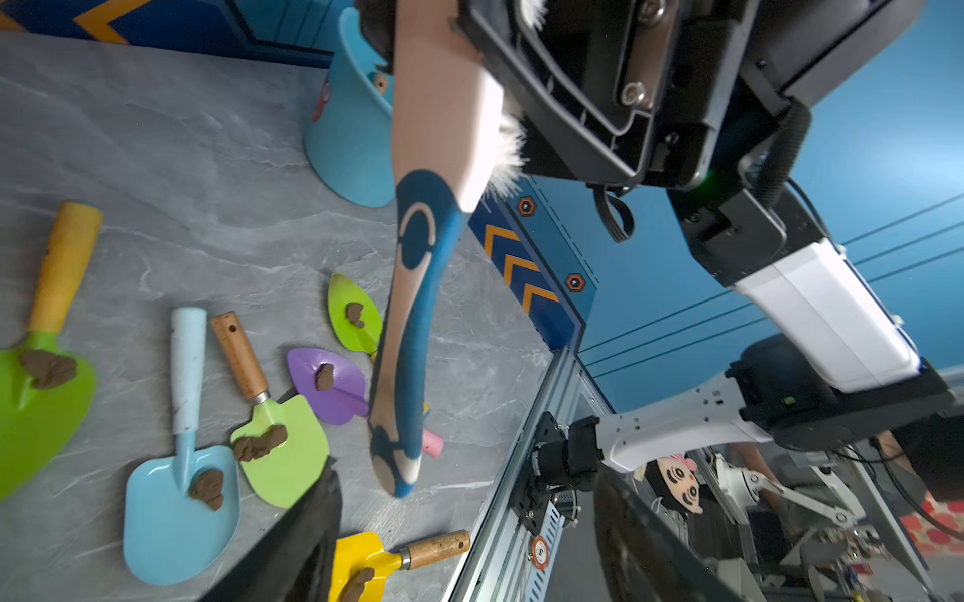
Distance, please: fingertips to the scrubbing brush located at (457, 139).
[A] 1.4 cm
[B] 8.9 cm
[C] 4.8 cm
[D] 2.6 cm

B

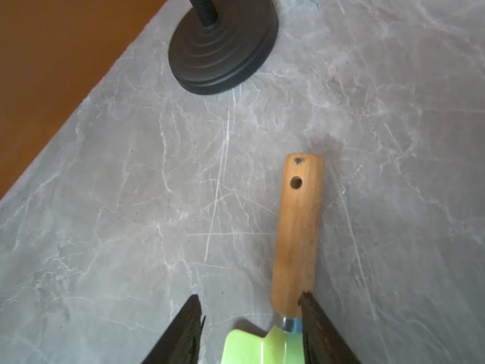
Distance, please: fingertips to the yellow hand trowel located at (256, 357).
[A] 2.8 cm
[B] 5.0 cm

B

